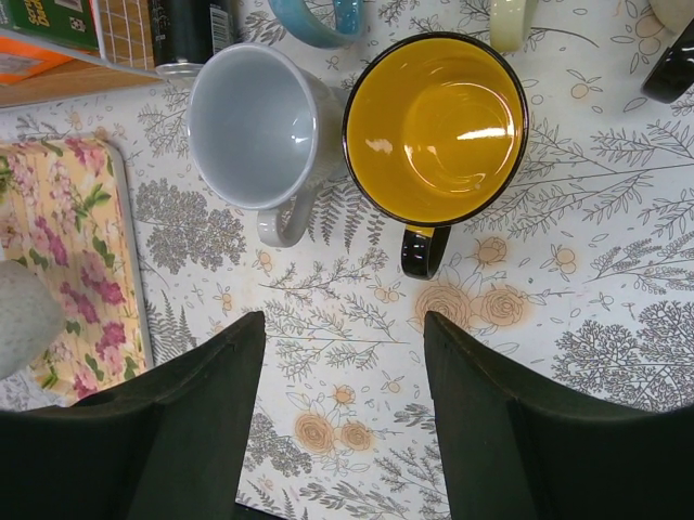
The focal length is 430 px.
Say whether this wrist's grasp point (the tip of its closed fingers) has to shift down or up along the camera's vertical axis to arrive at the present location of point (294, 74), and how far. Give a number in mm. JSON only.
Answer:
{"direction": "up", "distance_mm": 112}

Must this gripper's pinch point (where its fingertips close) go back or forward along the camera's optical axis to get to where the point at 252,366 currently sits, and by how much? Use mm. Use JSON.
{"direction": "back", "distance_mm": 22}

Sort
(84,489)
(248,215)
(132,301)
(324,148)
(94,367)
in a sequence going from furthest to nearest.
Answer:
(94,367)
(132,301)
(248,215)
(324,148)
(84,489)

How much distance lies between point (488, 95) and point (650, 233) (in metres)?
0.12

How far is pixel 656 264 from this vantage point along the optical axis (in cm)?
24.6

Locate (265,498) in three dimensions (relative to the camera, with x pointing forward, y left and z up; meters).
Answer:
(0.431, 0.084, -0.239)

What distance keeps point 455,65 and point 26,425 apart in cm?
23.4

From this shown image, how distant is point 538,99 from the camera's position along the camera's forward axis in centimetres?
25.1

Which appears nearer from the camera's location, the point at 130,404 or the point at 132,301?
the point at 130,404

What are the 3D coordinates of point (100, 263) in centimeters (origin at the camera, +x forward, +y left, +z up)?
(44.5, 26.0, 0.1)

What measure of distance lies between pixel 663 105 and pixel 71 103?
19.14 inches

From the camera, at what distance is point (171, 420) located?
7.1 centimetres

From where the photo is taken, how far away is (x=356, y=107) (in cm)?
21.2

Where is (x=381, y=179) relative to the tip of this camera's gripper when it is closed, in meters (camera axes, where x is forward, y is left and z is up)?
(0.086, -0.020, 0.066)

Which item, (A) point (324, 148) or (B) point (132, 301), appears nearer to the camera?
(A) point (324, 148)

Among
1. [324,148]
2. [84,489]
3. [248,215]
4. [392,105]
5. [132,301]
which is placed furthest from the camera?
[132,301]

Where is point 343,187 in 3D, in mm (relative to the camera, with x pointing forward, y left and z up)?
(316, 3, 57)

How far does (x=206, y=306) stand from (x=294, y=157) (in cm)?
17.9

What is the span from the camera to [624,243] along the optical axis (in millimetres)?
250

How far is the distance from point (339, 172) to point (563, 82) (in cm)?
15.3

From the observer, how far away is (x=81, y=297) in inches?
18.52

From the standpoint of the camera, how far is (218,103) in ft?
0.81

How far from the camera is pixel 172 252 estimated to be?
404 millimetres

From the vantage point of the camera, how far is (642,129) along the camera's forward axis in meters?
0.23

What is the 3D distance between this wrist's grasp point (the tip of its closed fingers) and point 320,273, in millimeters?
194

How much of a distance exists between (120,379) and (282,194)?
0.37m

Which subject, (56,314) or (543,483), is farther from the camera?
(56,314)
